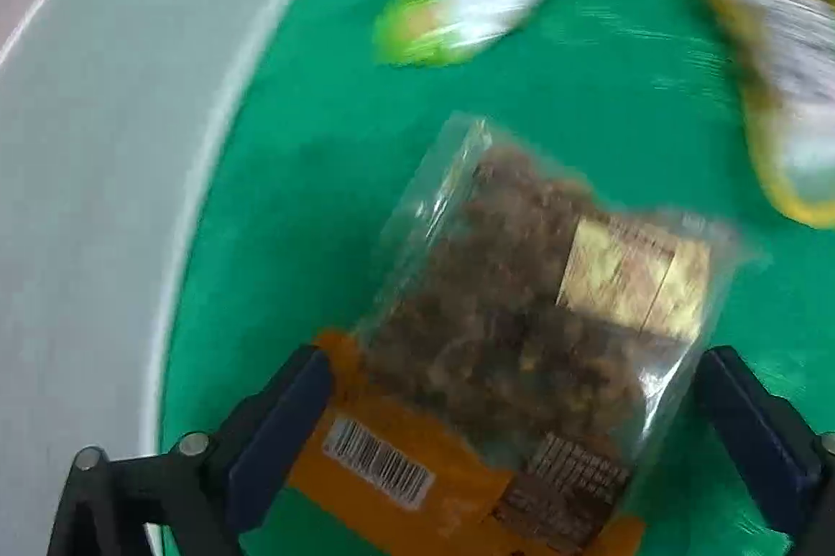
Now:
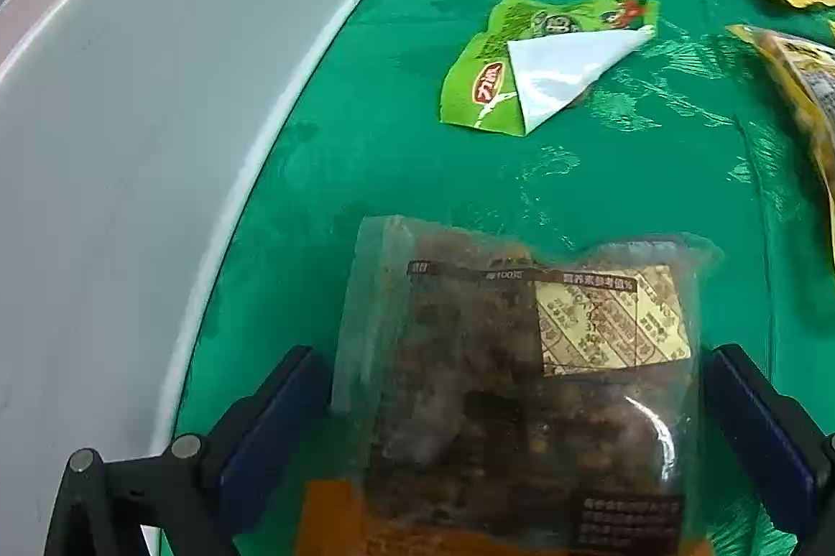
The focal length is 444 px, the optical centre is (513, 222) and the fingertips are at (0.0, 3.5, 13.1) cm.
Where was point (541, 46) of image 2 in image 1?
out of view
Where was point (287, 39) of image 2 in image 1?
[239, 4]
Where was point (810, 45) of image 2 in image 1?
out of view
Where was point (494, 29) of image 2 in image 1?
out of view
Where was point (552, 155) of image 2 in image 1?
[492, 77]
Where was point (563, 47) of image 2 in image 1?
out of view
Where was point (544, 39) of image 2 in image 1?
out of view
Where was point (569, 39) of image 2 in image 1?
out of view
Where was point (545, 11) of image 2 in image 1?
out of view
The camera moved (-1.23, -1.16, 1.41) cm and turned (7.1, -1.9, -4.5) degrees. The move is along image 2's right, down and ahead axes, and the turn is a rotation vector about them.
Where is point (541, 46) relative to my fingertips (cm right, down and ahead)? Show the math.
Same point in image 1: out of view, so can't triangulate
Depth by eye ≈ 14.9 cm
Right of the camera ≈ 1.0 cm
Down from the camera ≈ -6.3 cm
From the fingertips = (right, down, depth) - fingertips = (1.0, -6.3, 14.9) - (0.0, 3.5, 13.1) = (1.0, -9.8, 1.8) cm
Between the fingers? no
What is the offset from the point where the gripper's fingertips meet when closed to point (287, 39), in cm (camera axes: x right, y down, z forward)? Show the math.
Same point in image 1: (239, 4)
Lens distortion: too large to triangulate
Depth by eye ≈ 15.0 cm
Right of the camera ≈ -9.1 cm
Down from the camera ≈ -7.3 cm
From the fingertips = (right, down, depth) - fingertips = (-9.1, -7.3, 15.0) - (0.0, 3.5, 13.1) = (-9.1, -10.8, 1.9) cm
Between the fingers? no
